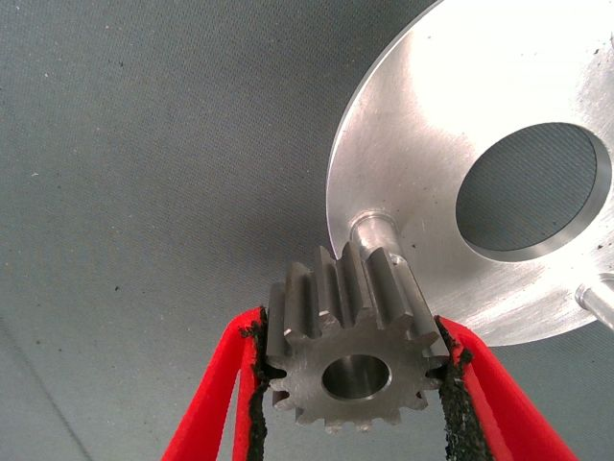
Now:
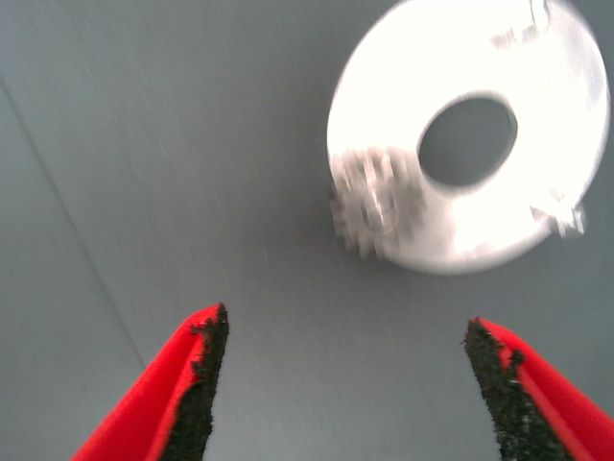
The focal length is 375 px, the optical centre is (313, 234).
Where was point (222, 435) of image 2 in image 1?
out of view
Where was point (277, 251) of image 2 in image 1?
[226, 296]
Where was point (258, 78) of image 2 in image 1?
[212, 58]
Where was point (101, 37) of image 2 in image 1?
out of view
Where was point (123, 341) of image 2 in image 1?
[19, 373]
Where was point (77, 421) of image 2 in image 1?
out of view
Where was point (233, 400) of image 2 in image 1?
[162, 443]
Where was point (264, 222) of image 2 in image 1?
[209, 260]
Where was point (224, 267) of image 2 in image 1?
[152, 306]
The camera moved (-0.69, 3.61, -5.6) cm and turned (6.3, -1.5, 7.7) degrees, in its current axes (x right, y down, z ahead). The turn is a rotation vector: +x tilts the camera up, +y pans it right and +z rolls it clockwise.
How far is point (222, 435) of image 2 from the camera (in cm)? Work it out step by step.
Match in image 1: out of view, so can't triangulate
Depth ≈ 25.8 cm
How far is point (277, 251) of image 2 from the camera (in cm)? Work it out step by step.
Match in image 1: (226, 296)
Lens distortion: small
Corrected for the turn = (226, 296) rotated by (-6.3, 1.5, -7.7) degrees = (246, 350)
Parallax in y = 350 − 251 = 99 px
Pixels from centre = 350 − 234 = 116 px
Depth = (focal length × move down − pixels from centre × move ahead) / parallax = (375 × 3.61 − 116 × (-5.6)) / 99 = (1353.75 − (-649.6)) / 99 = 2003.35 / 99 = 20.2 cm
